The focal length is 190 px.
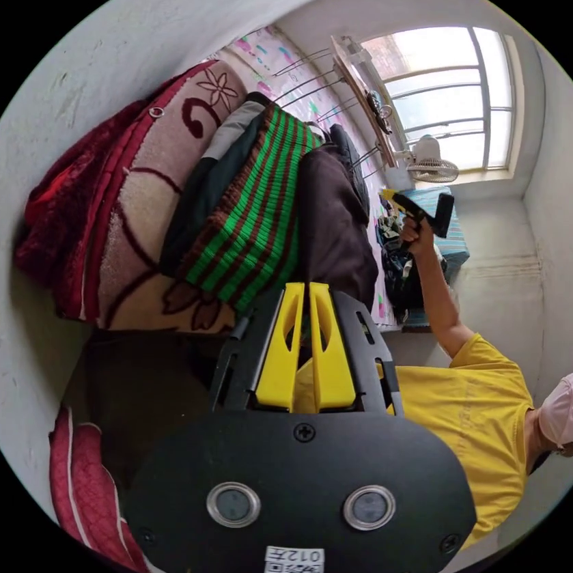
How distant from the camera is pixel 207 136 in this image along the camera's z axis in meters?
0.28

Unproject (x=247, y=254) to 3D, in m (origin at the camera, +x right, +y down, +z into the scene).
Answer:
(-0.045, -0.037, 0.215)

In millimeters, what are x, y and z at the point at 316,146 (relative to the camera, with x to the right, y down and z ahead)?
(62, -311, 357)

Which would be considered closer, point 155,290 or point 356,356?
point 356,356

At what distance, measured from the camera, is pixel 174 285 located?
24.1cm

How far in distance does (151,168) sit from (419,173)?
3.512ft

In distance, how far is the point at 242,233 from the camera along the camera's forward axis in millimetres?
210

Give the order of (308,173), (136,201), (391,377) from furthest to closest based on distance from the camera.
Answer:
1. (308,173)
2. (136,201)
3. (391,377)

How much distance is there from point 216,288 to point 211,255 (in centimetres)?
4.1

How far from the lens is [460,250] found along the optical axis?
2042 mm

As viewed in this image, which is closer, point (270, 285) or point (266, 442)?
point (266, 442)

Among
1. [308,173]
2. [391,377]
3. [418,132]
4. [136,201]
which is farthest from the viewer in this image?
[418,132]

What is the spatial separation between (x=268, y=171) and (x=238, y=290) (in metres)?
0.20

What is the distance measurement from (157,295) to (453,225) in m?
3.55

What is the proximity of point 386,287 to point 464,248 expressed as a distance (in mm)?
1578

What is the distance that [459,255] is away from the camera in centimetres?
209.4

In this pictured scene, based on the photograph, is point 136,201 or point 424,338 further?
point 424,338

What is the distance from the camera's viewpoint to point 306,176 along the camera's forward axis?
0.868 ft

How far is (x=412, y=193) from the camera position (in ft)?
9.21

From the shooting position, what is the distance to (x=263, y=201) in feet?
0.84

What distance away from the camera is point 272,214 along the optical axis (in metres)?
0.25

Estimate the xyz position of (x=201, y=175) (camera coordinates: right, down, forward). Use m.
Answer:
(-0.123, -0.158, 0.233)

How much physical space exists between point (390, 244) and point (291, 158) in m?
2.16
